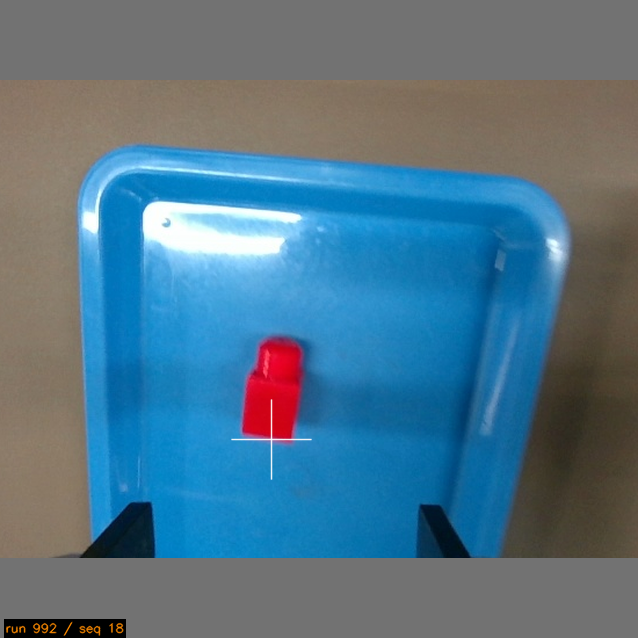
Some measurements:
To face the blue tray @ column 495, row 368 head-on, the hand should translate 12 cm right and 5 cm up.
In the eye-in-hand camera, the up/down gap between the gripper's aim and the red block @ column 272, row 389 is 4 cm up.
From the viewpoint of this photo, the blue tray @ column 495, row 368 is 27 cm away.
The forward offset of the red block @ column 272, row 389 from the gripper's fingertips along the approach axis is 10 cm.
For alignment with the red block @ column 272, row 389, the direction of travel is left.
